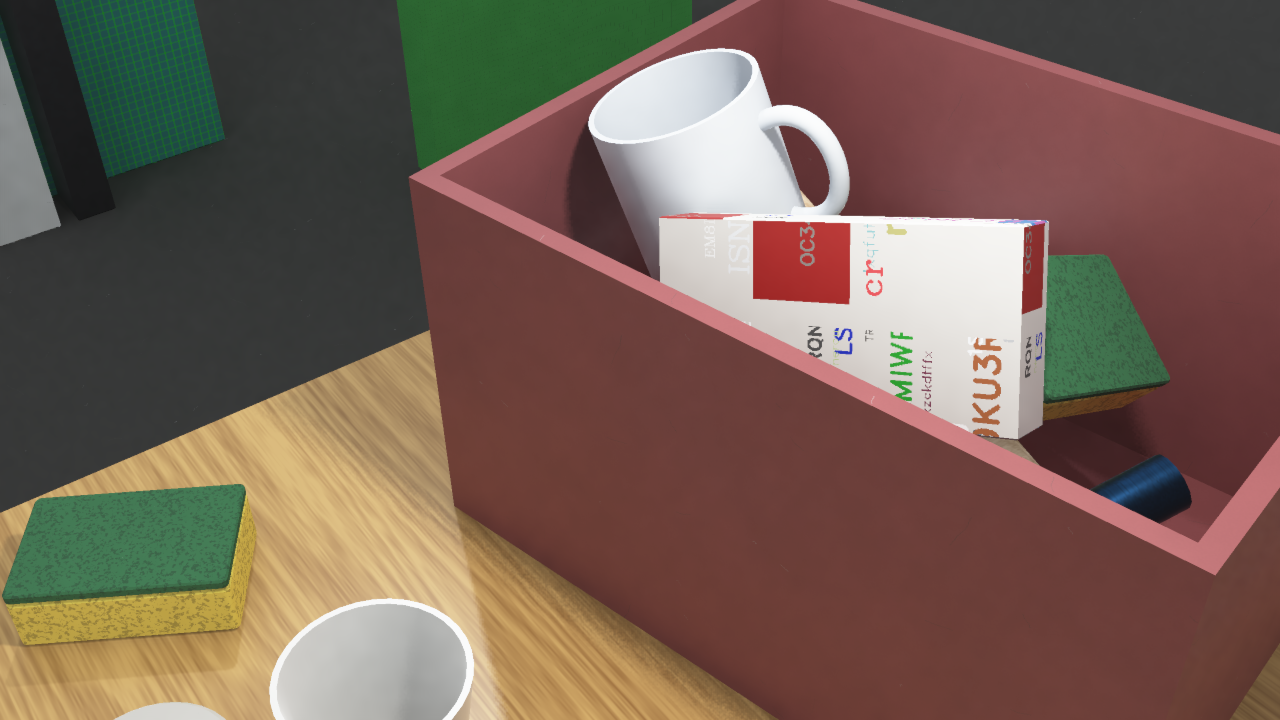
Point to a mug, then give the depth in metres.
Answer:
(708,151), 0.682 metres

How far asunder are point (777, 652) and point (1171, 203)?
0.316 meters

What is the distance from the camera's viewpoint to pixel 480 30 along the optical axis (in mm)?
2513

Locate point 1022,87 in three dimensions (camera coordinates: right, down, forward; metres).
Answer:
(0.208, -0.148, 0.765)

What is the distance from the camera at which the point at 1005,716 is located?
0.576 metres

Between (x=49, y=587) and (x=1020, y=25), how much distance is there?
2796mm

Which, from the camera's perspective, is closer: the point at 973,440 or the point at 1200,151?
the point at 973,440

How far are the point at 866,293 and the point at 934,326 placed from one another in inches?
1.34

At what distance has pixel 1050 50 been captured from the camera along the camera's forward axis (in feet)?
9.922

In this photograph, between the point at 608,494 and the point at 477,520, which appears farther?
the point at 477,520

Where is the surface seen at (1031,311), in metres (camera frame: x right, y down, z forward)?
(0.165, -0.020, 0.594)

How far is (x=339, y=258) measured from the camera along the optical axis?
2.452m

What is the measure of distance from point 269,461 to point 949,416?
0.430 m

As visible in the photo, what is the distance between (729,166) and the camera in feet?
2.263

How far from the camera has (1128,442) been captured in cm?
83.5

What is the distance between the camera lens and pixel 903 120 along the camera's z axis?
83.0 cm

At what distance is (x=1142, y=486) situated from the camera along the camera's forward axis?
0.608m

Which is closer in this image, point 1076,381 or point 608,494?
point 1076,381
